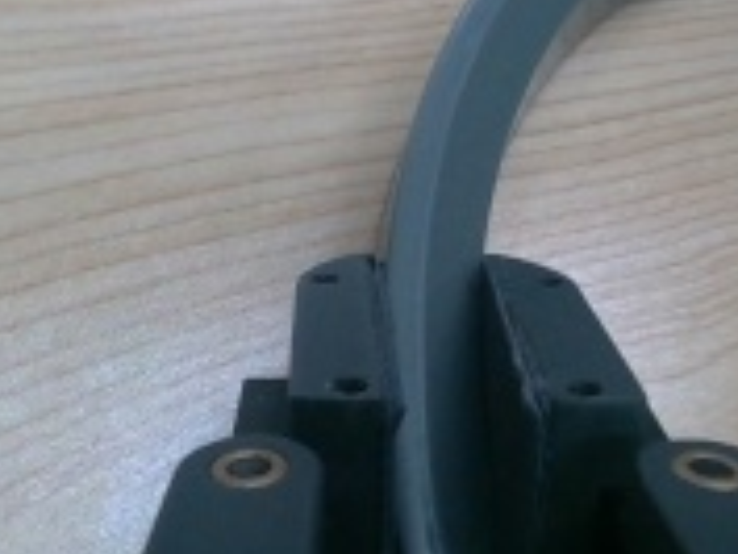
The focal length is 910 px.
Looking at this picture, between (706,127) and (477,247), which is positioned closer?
(477,247)

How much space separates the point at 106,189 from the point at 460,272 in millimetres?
52

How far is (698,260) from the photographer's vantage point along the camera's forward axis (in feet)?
0.459

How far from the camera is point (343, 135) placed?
13.6cm

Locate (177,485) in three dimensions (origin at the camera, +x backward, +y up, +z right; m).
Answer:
(-0.072, -0.017, -0.015)

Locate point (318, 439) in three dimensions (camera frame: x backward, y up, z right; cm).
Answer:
(-8.0, -1.5, -0.4)

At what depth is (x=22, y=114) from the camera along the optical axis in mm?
126

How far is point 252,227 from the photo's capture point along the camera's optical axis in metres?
0.125

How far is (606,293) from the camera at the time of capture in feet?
0.436

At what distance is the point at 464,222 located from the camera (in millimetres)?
105

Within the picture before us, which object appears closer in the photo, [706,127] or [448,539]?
[448,539]

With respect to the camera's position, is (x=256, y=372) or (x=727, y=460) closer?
(x=727, y=460)

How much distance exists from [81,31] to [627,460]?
0.328 feet

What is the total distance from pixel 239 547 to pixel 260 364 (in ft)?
0.172

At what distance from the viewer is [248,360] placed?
116mm

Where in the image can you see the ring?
(452, 281)

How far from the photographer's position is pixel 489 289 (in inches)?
3.85
